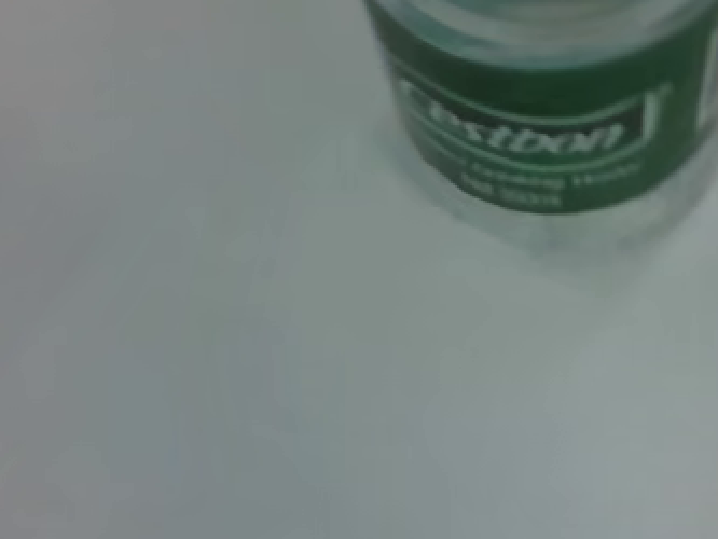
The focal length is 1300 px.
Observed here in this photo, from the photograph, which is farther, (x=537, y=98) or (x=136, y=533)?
(x=136, y=533)

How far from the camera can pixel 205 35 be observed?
0.27m

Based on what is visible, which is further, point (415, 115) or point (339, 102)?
point (339, 102)

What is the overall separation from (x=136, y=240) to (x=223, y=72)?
39 mm

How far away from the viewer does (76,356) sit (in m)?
0.25

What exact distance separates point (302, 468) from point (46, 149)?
0.281 ft

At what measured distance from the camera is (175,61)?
27.0cm

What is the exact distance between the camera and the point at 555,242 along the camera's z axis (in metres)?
0.23

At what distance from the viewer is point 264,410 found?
0.793ft

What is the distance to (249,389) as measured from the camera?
244 mm

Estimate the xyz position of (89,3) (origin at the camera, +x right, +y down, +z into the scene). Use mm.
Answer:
(-55, -55, 279)

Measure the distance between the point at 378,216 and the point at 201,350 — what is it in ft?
0.14

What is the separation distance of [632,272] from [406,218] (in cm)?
4.4

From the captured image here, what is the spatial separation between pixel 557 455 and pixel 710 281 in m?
0.04

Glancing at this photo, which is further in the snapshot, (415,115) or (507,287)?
(507,287)

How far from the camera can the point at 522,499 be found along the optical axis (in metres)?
0.23

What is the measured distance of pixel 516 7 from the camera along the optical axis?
6.29 inches

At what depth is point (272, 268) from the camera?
25.1 cm

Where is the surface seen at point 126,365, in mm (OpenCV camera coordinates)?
(-44, 18, 250)

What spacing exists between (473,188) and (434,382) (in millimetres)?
41

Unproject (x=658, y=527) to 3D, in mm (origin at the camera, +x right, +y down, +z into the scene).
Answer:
(52, 45, 222)
